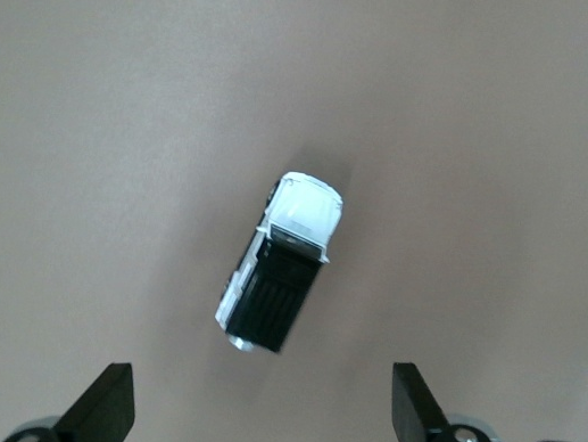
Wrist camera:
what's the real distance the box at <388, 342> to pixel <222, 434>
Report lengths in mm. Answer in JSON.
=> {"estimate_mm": null}
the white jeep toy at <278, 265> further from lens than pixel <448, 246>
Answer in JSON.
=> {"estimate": false}
